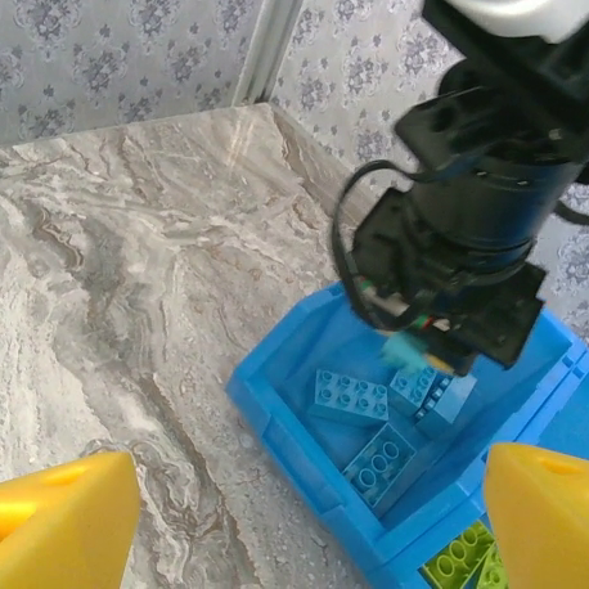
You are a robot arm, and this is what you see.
Should the hand be moved left or right to match up with the lime green lego at (453, 569)? -> Right.
how far ahead of the gripper tips is the lime green lego at (453, 569) along its axis
No need to be exact. -> 0.15 m.
Per the end effector's camera, does it need to go up or down to point at the lime green lego at (453, 569)? -> Down.
